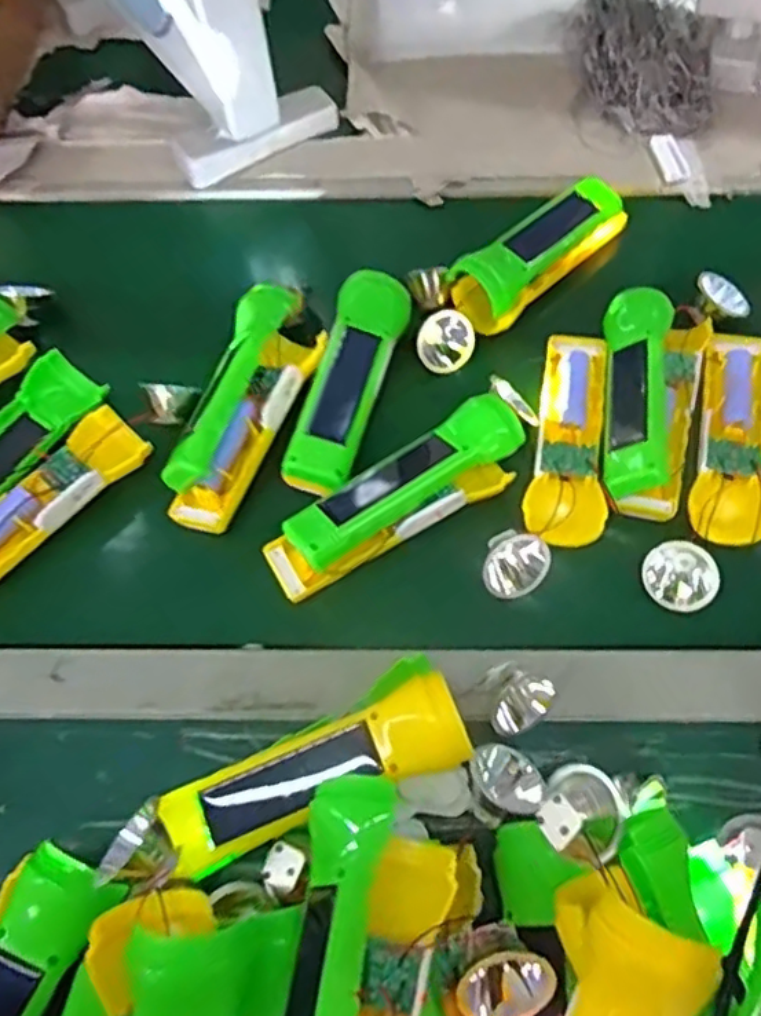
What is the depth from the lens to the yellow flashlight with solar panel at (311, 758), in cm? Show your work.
Opposite edges: (163, 831), (456, 701)
True size parallel to the image plane: about 17.2 cm
Size in the image = sqrt((456 - 163)^2 + (831 - 701)^2) = 321 px
Focal length: about 780 px
Depth = focal length * true size / size in the image = 780 * 17.2 / 321 = 41.8 cm
